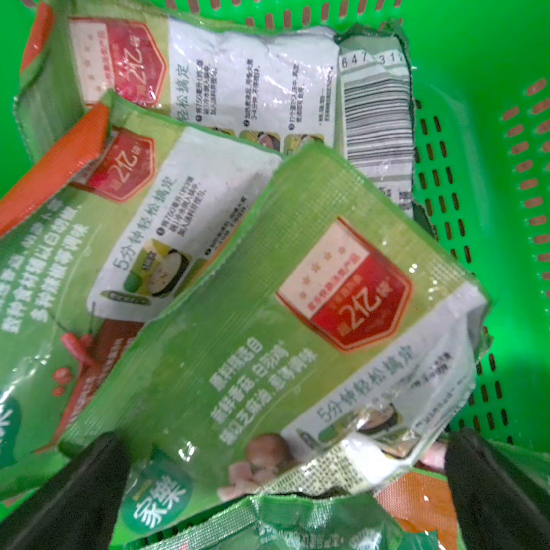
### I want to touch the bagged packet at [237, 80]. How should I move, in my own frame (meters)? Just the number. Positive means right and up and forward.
(-0.020, +0.088, +0.071)

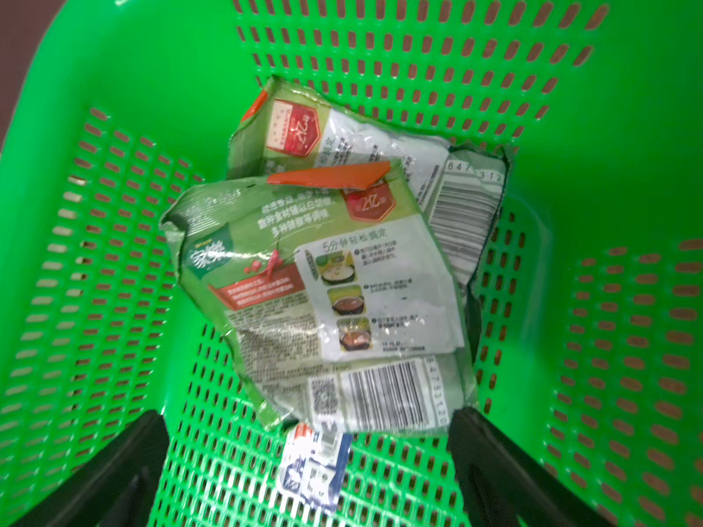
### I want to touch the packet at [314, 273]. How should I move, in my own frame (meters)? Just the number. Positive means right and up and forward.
(+0.001, +0.025, +0.051)

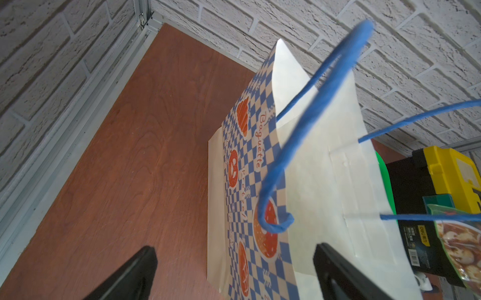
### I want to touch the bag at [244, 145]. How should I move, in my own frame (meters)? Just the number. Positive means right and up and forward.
(+0.009, +0.007, +0.121)

